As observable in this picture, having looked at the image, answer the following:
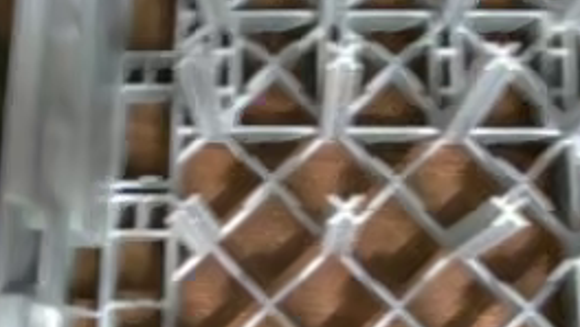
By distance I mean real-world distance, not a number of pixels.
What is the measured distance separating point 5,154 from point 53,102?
3.2cm

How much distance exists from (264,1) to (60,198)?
141mm

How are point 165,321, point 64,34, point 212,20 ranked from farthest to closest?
point 212,20
point 165,321
point 64,34

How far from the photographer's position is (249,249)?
32.1 cm

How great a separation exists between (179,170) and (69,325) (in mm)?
83

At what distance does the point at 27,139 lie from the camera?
23.5cm

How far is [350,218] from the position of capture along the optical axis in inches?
9.17

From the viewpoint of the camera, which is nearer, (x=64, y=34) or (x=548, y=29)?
(x=64, y=34)

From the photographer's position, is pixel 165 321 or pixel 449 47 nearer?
pixel 165 321

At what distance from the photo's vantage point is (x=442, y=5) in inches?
12.92

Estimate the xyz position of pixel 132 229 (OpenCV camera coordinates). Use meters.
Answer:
(-0.069, 0.029, 0.310)

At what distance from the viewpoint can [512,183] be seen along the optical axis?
31.5cm

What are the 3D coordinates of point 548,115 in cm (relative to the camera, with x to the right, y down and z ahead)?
(11.3, -2.1, 32.1)

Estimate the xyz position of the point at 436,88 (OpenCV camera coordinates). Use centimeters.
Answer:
(6.5, -3.3, 32.6)

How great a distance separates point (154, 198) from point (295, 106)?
7.6cm

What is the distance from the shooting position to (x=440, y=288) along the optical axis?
0.314 meters

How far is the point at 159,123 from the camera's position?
334 millimetres

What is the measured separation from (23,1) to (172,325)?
0.143 m

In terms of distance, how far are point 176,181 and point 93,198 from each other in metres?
0.041

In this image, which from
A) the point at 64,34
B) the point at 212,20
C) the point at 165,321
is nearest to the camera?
the point at 64,34

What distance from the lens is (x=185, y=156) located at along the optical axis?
1.051 ft

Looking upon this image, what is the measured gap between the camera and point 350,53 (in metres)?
0.248
